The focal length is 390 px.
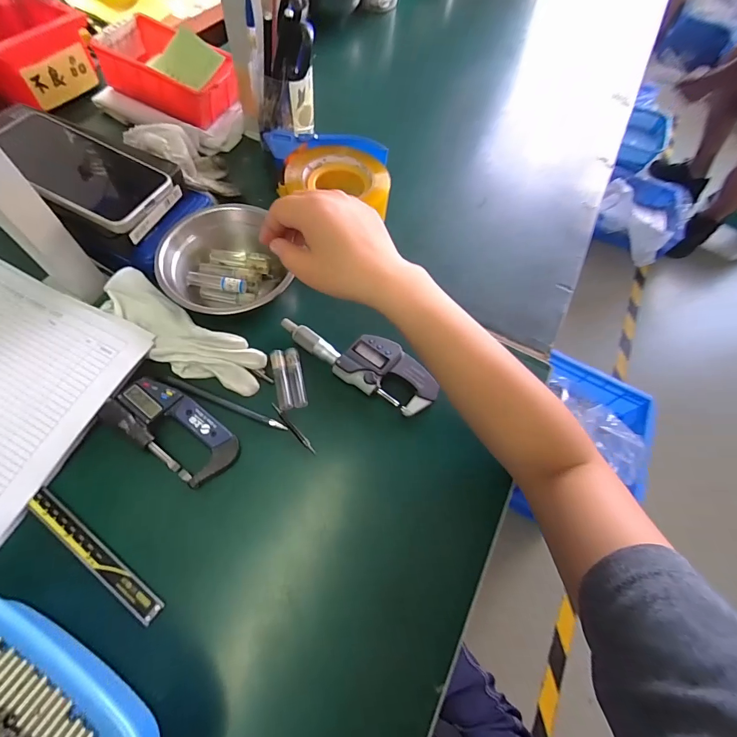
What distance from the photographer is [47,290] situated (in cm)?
37.5

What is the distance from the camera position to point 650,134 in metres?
1.343

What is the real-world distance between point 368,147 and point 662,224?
1.341 meters

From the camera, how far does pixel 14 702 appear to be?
9.76 inches

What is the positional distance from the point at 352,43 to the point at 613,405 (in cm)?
94.0

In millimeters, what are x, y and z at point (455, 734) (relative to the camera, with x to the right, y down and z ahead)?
(85, 360, 379)

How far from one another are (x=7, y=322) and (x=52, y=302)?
4.0 centimetres

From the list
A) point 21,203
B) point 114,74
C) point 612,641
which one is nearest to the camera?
point 612,641

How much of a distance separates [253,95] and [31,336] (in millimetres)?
349

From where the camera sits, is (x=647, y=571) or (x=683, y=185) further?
(x=683, y=185)

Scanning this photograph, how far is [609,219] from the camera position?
48.62 inches

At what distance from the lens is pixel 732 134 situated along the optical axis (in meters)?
1.171

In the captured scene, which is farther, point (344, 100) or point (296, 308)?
point (344, 100)

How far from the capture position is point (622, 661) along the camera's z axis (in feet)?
0.622

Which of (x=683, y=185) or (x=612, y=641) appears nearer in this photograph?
(x=612, y=641)

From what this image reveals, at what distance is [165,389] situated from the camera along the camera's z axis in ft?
1.102

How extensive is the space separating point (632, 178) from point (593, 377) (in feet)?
3.039

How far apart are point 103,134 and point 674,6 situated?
2209 millimetres

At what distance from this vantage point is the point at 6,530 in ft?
0.959

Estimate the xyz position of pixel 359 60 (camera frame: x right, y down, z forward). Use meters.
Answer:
(-0.016, -0.571, 0.715)

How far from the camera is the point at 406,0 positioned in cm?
86.7

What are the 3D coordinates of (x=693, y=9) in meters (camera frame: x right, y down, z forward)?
(1.266, -1.398, 1.502)

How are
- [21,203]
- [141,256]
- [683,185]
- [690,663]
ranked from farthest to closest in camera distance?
[683,185]
[141,256]
[21,203]
[690,663]
